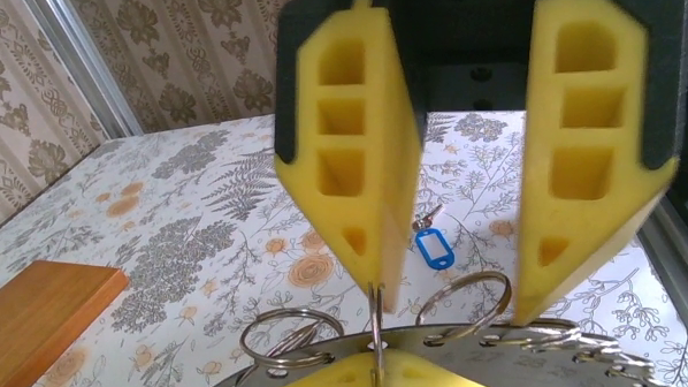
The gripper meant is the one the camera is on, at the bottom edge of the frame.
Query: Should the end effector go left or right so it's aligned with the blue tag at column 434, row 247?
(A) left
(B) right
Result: (B) right
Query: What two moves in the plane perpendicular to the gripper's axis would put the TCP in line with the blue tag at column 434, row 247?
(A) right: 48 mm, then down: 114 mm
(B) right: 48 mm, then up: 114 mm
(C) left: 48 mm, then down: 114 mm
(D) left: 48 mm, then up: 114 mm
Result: (A) right: 48 mm, then down: 114 mm
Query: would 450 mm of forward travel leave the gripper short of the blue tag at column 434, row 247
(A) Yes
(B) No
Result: (B) No
